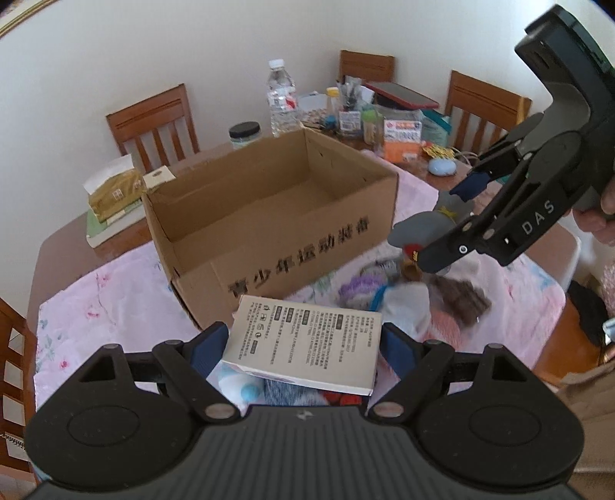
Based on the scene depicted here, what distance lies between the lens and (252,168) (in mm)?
456

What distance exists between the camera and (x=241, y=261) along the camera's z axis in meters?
0.273

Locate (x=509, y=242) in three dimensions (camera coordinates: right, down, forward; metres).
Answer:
(0.099, -0.008, 0.112)

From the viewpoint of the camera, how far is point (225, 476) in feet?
0.127

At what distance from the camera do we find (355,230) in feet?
1.126

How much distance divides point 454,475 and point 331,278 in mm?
326

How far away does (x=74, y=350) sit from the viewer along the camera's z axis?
0.988ft

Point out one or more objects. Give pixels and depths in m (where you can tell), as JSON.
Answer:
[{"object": "water bottle", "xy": [283, 98]}, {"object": "open brown cardboard box", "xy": [246, 215], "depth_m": 0.470}, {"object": "tissue pack", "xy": [115, 190], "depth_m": 0.481}, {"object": "black-lidded jar", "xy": [245, 135], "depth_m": 0.574}, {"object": "grey plush toy", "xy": [419, 227]}, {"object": "white printed carton", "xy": [304, 346], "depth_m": 0.130}]

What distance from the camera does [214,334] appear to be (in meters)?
0.124

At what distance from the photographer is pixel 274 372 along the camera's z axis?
0.407 ft

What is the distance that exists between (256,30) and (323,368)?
1.520m

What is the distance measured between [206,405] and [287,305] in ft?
0.284

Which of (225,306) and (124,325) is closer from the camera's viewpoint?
(225,306)

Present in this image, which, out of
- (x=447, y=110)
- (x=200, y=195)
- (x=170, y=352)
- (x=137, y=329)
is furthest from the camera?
(x=447, y=110)

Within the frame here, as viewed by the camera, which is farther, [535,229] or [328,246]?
[328,246]

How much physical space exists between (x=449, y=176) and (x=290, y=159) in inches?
12.74

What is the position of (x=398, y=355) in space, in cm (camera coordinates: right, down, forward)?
(4.0, 4.1, 11.2)

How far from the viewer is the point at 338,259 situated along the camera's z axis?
35.9 cm
